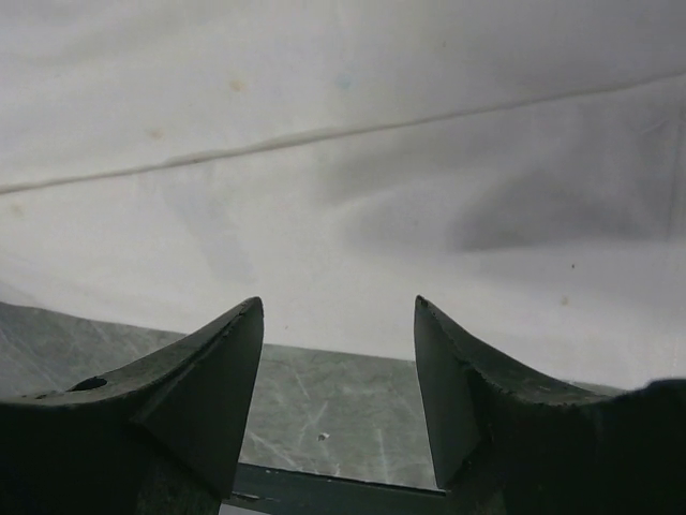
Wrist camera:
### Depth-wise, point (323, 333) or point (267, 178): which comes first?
point (267, 178)

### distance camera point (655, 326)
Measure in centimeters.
about 15.7 centimetres

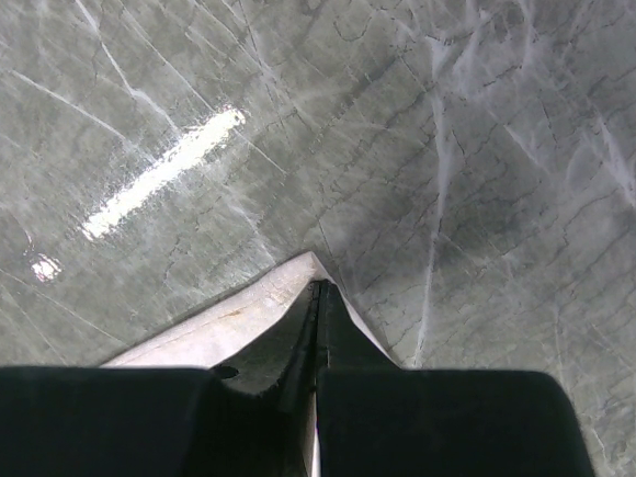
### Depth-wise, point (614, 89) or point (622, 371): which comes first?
point (614, 89)

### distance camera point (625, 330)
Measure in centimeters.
about 14.9 centimetres

